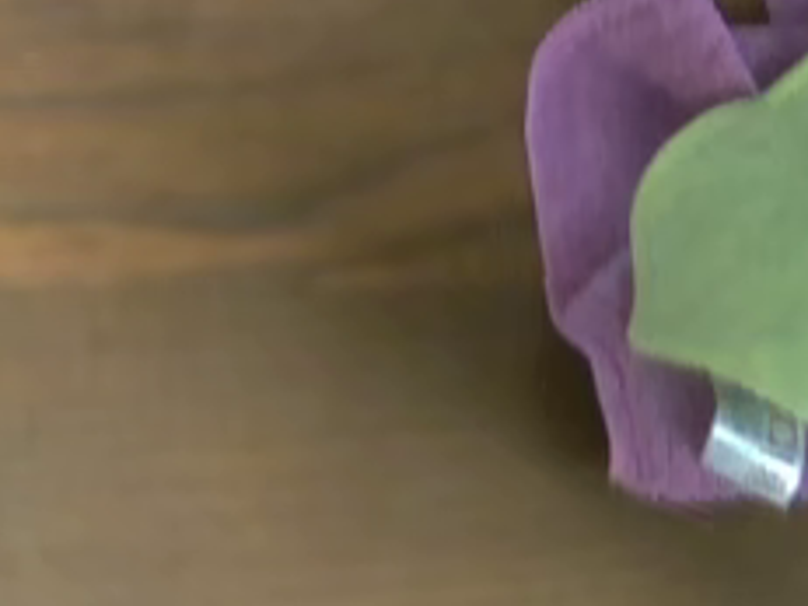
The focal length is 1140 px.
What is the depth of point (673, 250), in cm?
24.7
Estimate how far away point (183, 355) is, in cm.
27.4
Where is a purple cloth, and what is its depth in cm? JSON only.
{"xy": [641, 61], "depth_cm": 26.4}
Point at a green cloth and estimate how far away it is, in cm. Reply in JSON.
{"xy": [792, 303], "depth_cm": 23.6}
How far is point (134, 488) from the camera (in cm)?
26.8
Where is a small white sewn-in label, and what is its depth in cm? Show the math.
Position in the image: (760, 439)
Edges: (714, 425), (801, 468)
Apparent size = √((801 - 714)² + (468 - 425)²) = 97 px
True size ≈ 2.3 cm
Depth = focal length × true size / apparent size = 1140 × 2.3 / 97 = 27.0 cm
